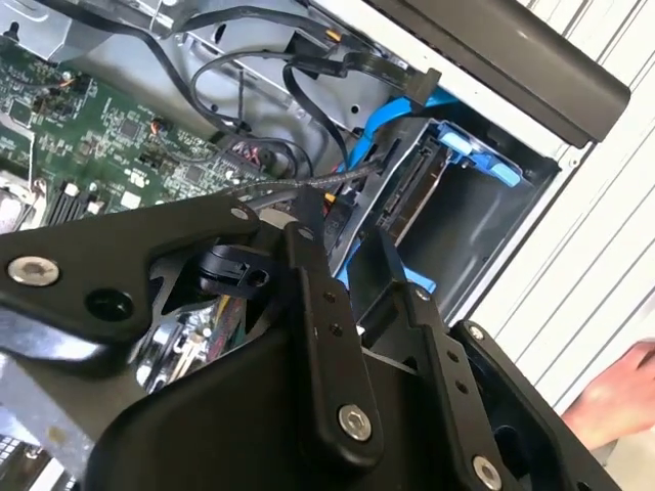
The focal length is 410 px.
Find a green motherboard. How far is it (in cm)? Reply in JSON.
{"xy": [85, 137], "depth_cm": 31.6}
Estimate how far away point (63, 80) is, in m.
0.30
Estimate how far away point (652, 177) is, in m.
0.37
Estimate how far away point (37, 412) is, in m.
0.06
